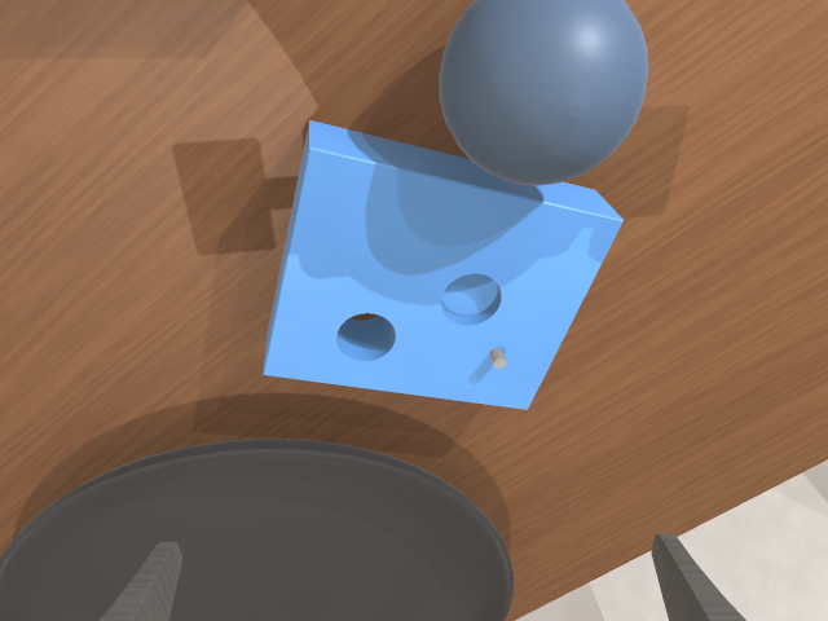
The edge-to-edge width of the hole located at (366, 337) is 2 cm.
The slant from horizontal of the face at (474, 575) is 28°.
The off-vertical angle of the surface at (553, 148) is 67°.
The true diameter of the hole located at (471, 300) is 2 cm.
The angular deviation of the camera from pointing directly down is 35°.
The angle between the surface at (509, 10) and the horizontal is 63°.
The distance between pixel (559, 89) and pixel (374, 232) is 7 cm.
